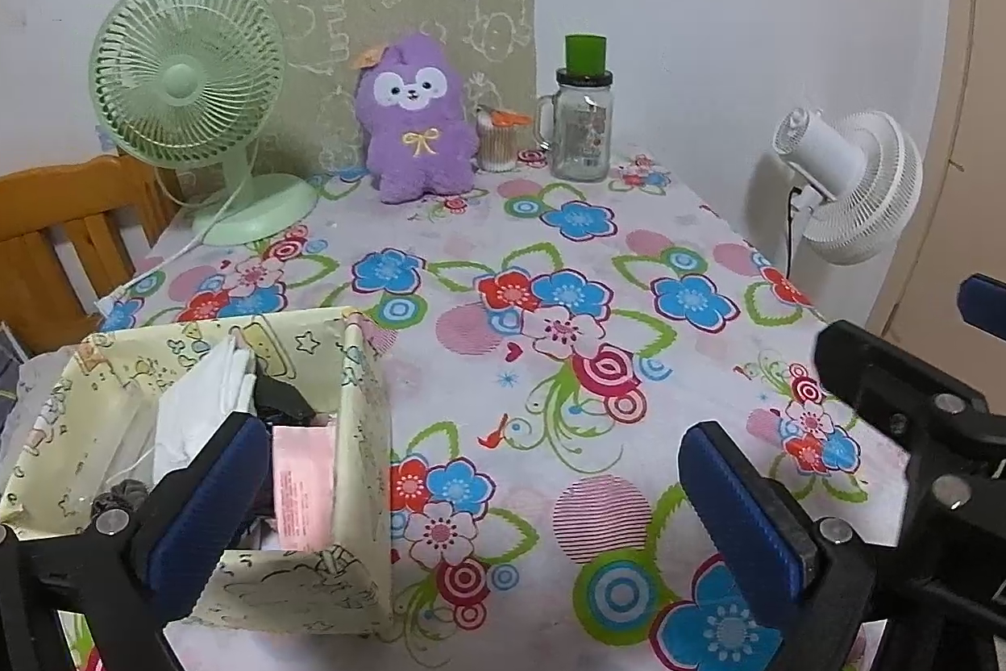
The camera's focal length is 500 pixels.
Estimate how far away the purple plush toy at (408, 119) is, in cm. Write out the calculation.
Real size: about 12.3 cm
Opposite edges: (365, 128), (462, 108)
Size in the image = sqrt((462 - 365)^2 + (128 - 108)^2) = 99 px
Distance from the camera = focal length * real size / size in the image = 500 * 12.3 / 99 = 62.1 cm
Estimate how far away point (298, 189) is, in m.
0.607
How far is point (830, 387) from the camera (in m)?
0.099
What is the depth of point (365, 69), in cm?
60.0
